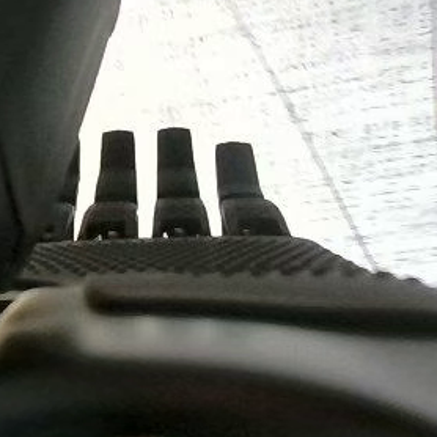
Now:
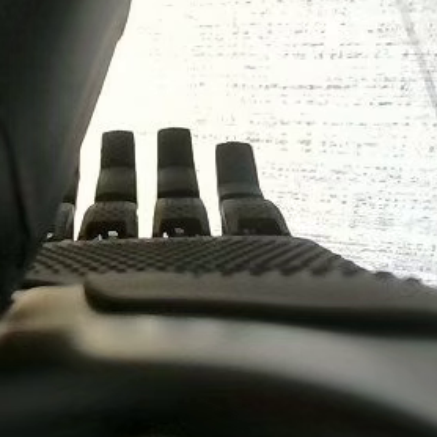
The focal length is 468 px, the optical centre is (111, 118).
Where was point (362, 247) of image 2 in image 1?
hidden
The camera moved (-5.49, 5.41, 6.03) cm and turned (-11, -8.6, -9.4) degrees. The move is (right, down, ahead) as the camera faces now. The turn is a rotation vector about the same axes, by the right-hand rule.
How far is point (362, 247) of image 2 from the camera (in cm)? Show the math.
Same point in image 1: hidden, so can't triangulate
Depth ≈ 72.7 cm
